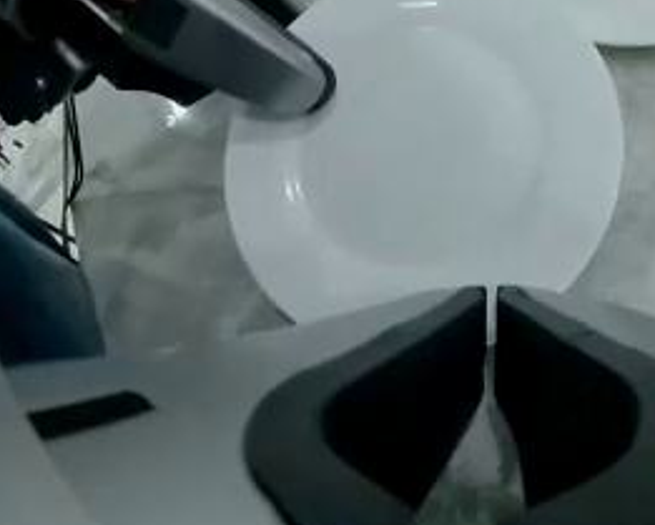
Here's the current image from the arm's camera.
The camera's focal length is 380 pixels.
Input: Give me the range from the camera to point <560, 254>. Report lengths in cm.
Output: Around 11 centimeters.
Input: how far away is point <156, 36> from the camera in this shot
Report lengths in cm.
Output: Point <156, 36> sits about 12 centimeters away.
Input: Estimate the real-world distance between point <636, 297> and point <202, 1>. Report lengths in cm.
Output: About 17 centimeters.
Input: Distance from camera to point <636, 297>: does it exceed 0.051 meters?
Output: Yep
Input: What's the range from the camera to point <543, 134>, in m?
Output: The depth is 0.11 meters.
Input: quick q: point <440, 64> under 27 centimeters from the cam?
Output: Yep
